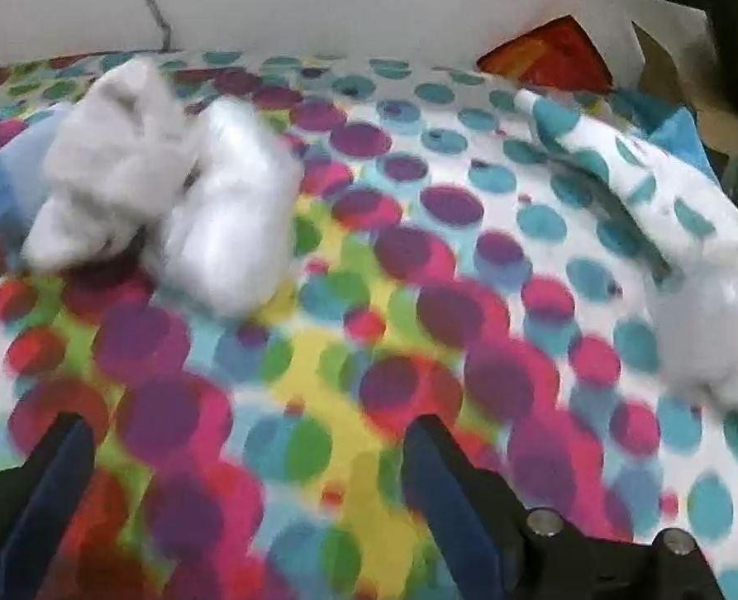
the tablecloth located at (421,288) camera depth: 18.2 cm
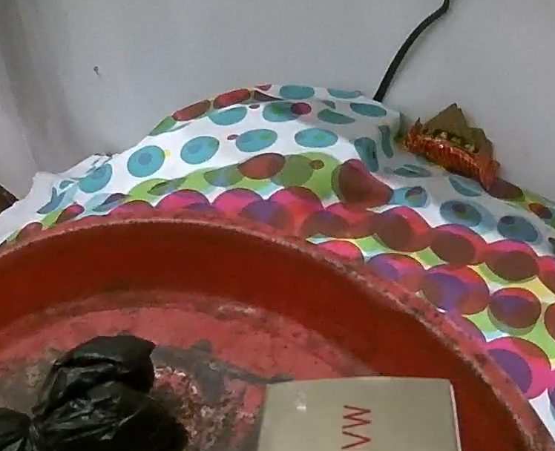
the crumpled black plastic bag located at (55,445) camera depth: 12.6 cm
